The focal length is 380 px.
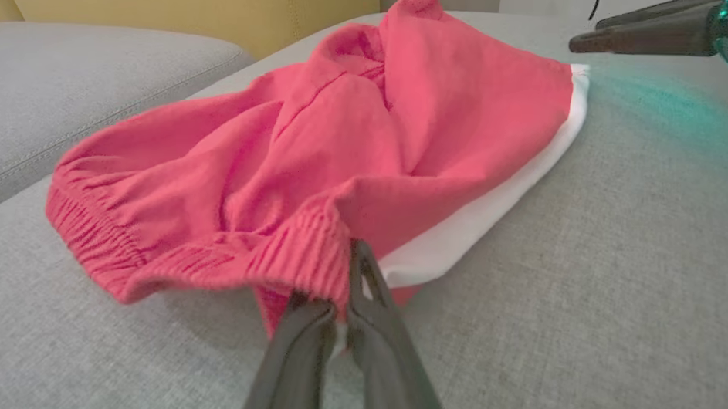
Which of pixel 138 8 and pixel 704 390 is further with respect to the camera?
pixel 138 8

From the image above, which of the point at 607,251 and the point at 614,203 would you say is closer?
the point at 607,251

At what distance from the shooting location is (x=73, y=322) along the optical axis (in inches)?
5.67

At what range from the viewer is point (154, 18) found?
779 mm

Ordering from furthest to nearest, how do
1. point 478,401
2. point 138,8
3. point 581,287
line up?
1. point 138,8
2. point 581,287
3. point 478,401

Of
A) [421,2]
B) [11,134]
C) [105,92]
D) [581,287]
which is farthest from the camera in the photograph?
[105,92]

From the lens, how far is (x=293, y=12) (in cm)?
63.8

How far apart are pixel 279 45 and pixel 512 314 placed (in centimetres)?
64.8

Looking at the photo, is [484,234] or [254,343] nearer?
[254,343]

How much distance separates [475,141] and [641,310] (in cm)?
10.4

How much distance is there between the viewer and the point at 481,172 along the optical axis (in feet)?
0.602

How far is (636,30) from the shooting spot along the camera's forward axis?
0.251 m

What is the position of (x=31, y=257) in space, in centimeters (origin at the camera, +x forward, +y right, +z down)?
(17.9, -17.2, 2.7)

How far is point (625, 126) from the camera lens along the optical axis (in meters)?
0.263

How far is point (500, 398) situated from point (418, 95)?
0.147 meters

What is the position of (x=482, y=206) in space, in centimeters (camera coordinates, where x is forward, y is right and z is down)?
(18.3, 5.6, 0.1)

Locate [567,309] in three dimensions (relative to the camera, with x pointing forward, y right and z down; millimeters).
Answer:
(152, 80, 42)

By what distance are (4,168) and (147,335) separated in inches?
14.50

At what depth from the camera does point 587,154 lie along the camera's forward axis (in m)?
0.236

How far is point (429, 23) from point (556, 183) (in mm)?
134

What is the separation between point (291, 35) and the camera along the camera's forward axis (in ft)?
2.152

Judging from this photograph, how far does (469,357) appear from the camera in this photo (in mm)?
135

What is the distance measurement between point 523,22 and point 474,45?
237 millimetres
